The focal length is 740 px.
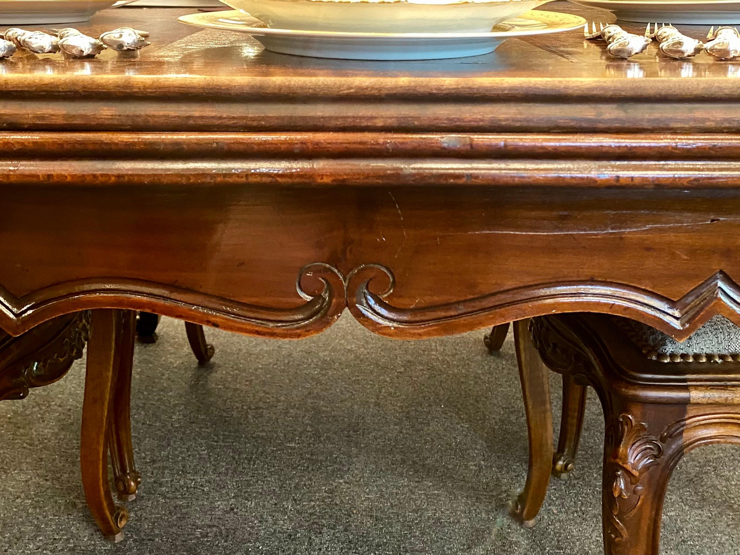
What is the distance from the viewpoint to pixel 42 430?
4.26 ft

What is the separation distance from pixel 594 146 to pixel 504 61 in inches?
4.8

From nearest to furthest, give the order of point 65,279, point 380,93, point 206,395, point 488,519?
point 380,93, point 65,279, point 488,519, point 206,395

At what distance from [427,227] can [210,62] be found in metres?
0.18

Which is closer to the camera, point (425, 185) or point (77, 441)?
point (425, 185)

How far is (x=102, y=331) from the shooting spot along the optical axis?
90 centimetres

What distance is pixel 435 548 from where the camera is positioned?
104cm

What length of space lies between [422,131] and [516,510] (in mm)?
835

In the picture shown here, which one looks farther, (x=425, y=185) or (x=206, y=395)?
(x=206, y=395)

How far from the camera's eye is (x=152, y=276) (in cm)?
49

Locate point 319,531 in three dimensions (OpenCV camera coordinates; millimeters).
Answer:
(-74, 371, 1073)

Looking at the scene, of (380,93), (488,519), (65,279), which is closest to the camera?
(380,93)

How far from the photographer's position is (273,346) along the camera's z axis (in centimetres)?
163

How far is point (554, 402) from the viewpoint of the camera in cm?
146

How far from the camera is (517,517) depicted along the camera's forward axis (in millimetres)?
1108

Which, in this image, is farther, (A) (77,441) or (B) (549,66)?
(A) (77,441)

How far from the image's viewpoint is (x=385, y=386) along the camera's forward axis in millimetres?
1468

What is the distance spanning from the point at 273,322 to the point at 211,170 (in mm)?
126

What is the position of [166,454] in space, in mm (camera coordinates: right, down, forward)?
(-348, 303, 1250)

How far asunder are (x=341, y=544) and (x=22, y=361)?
54cm

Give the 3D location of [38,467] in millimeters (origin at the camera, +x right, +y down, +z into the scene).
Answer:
(-549, 314, 1203)

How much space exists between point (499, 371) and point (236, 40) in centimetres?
109

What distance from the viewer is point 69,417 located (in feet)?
4.40
